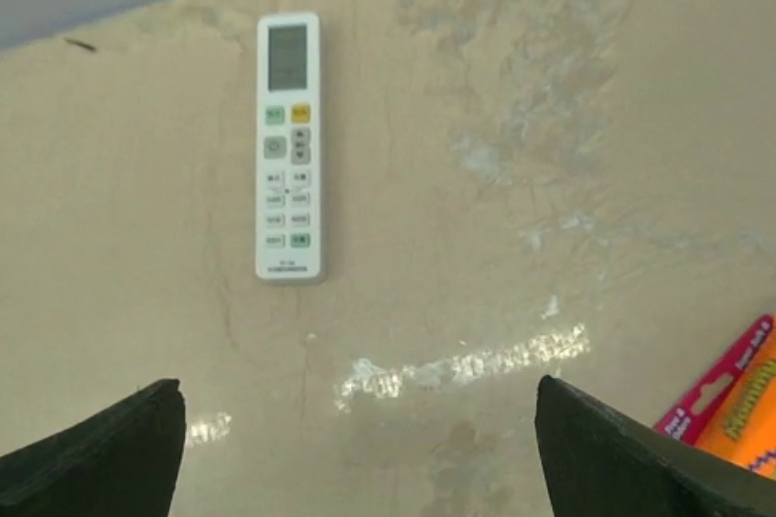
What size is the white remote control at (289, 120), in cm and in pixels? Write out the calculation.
Physical size ≈ 15.0 cm
Edges: (289, 13), (289, 283)
Size in pixels = 283 − 13 = 270 px
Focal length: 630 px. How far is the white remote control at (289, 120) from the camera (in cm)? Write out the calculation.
Distance = focal length × physical size / size in pixels = 630 × 15.0 / 270 = 35.0 cm
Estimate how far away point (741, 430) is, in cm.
27.8
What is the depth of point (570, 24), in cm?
34.7
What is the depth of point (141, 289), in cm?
35.4
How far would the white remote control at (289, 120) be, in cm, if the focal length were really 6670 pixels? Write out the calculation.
Distance = focal length × physical size / size in pixels = 6670 × 15.0 / 270 = 370.6 cm
